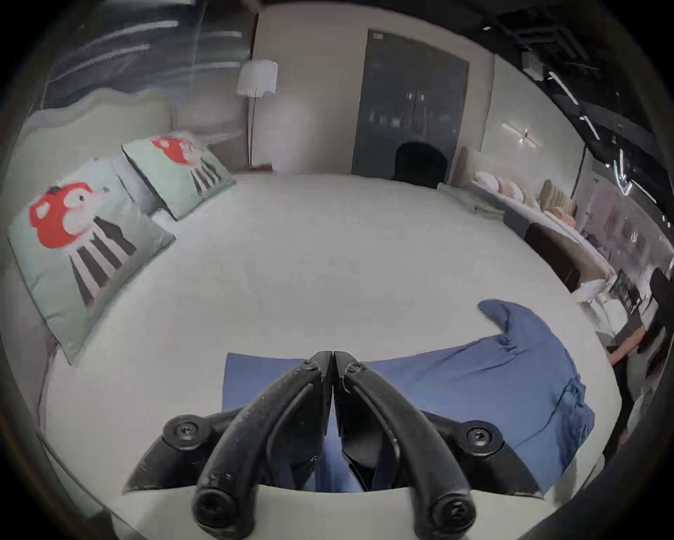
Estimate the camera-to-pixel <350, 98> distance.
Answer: around 181.6 centimetres
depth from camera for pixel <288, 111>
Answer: around 187.8 centimetres
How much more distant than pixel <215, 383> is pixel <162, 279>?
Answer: around 11.7 centimetres
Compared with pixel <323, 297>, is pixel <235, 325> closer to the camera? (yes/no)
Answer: yes
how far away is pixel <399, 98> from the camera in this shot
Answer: around 181.3 centimetres
